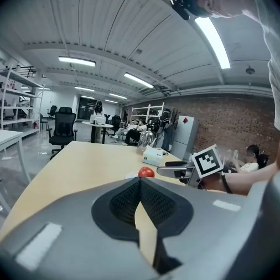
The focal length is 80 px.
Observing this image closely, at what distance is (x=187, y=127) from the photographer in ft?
7.612

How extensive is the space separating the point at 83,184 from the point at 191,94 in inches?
150.14

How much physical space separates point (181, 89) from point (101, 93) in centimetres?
461.1

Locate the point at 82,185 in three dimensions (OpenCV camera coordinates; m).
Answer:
(-0.225, 0.182, 0.271)

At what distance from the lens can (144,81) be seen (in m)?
2.627

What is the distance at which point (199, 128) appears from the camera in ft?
8.307

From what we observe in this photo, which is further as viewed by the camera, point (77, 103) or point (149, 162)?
point (77, 103)

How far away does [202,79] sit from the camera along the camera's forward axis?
2.009m

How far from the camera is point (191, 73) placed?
1954 millimetres

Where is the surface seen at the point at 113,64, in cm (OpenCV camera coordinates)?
(-87.0, -251.6, 215.0)

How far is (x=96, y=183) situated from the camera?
1.010ft

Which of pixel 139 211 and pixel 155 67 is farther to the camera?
pixel 155 67

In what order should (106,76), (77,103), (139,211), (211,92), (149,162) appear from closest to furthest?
(139,211)
(149,162)
(211,92)
(106,76)
(77,103)

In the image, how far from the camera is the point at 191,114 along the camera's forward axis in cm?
278.4

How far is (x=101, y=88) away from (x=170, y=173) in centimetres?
589.2

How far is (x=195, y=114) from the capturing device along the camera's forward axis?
8.739 feet

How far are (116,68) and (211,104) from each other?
3599 millimetres
